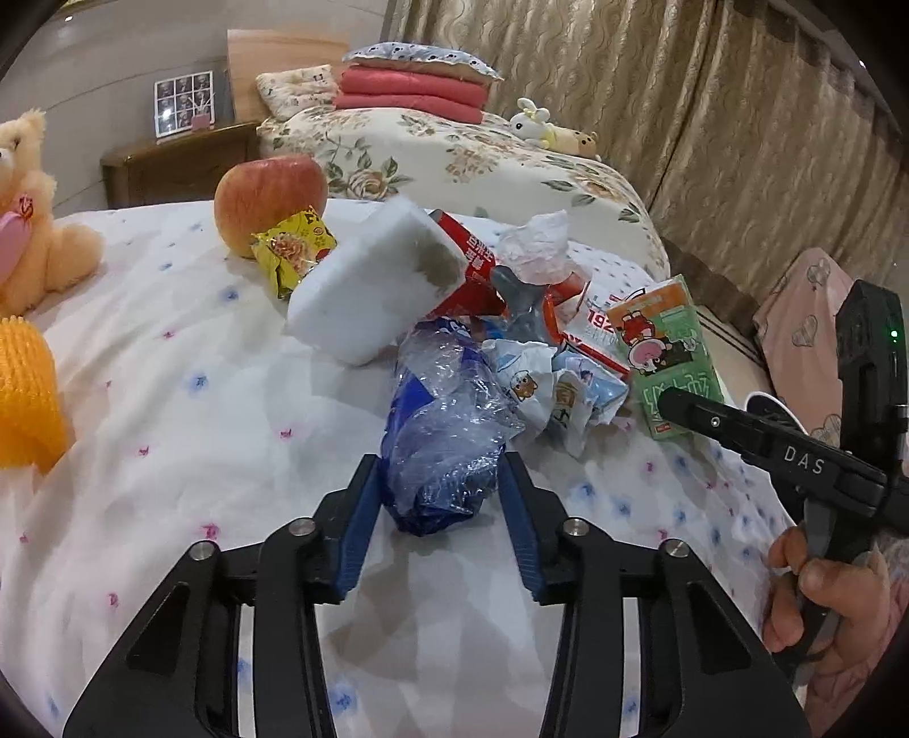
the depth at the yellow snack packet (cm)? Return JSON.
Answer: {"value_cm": 18.4}
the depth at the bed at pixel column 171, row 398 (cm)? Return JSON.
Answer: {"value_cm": 14.1}
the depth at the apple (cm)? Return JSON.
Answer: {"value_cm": 19.7}
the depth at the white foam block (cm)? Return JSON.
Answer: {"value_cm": 13.7}
